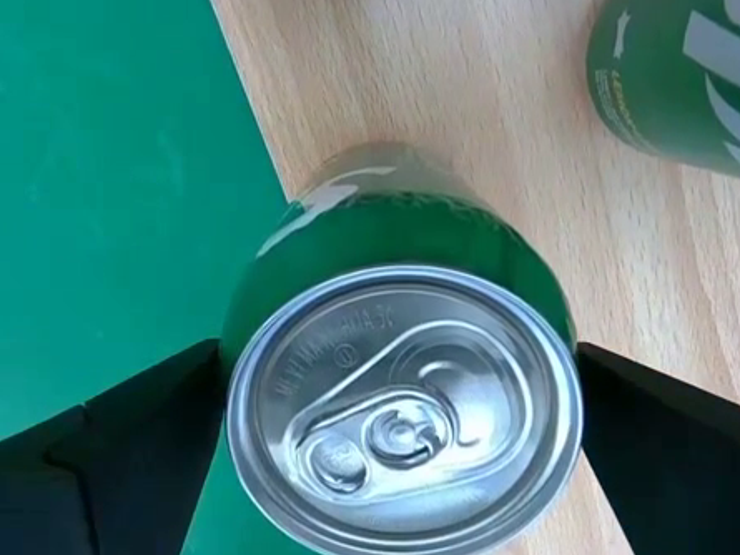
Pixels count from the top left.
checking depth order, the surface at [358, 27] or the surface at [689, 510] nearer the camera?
The surface at [689, 510]
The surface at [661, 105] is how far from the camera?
5.4 inches
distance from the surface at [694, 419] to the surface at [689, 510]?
0.5 inches
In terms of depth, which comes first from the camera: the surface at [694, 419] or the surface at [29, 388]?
The surface at [694, 419]
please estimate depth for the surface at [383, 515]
3.6 inches
